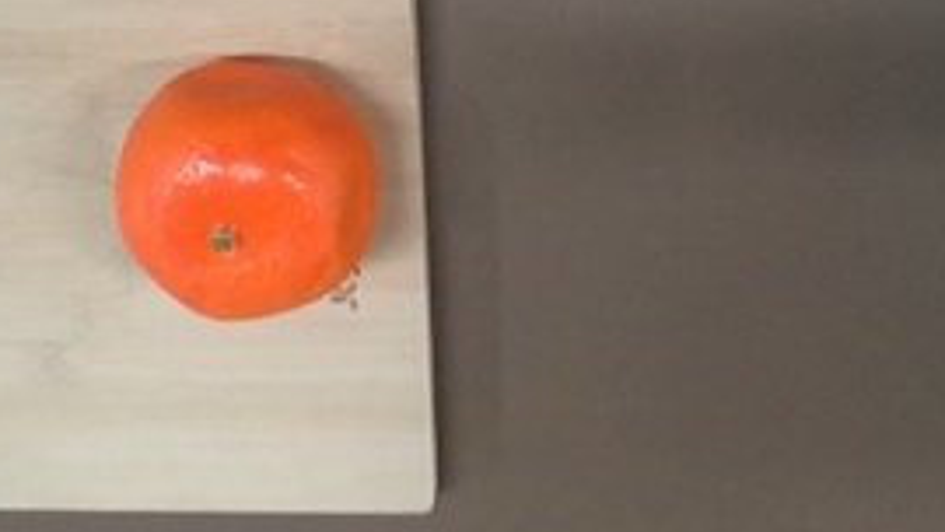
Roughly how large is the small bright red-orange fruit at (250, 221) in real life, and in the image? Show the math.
Actual span ≈ 7.6 cm
Endpoints: (250, 57), (250, 320)
Apparent span = 320 - 57 = 263 px
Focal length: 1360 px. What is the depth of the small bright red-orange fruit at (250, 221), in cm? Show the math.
Depth = focal length × actual span / apparent span = 1360 × 7.6 / 263 = 39.3 cm
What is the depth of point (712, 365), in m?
0.476
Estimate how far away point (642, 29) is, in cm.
42.2
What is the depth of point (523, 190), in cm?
44.8
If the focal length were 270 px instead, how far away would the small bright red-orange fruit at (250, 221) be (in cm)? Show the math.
Depth = focal length × actual span / apparent span = 270 × 7.6 / 263 = 7.8 cm
